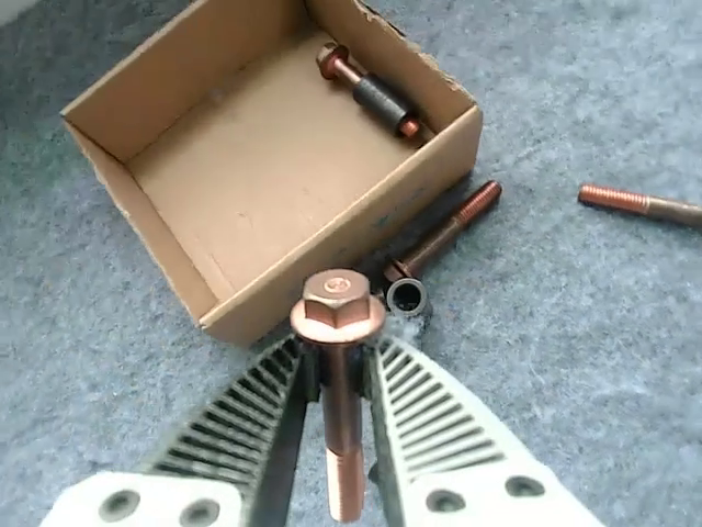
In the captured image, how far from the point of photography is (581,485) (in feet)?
0.68

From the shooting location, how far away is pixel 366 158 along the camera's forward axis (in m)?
0.27

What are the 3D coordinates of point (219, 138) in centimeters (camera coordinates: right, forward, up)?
(-7.7, 29.2, 7.3)

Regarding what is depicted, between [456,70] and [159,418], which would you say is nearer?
[159,418]

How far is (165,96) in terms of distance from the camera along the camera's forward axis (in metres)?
0.28

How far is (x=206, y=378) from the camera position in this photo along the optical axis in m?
0.25

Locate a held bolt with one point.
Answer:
(341, 407)

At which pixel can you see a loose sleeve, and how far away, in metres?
(406,298), 0.223 metres

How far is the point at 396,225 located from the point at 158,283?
13.6 cm

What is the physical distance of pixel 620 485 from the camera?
20.3cm

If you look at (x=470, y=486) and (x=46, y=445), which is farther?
(x=46, y=445)

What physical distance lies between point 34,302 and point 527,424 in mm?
275

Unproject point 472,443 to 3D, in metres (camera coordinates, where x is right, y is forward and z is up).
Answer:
(0.021, 0.087, -0.032)

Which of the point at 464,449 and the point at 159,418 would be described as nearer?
the point at 464,449

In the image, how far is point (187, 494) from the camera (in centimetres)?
7.0

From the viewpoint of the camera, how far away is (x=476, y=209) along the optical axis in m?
0.24

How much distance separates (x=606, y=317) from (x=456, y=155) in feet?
0.33

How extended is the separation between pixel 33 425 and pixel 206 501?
0.25 meters

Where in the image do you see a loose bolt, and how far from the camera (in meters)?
[444, 231], 0.242 meters

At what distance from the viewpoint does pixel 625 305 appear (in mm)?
223
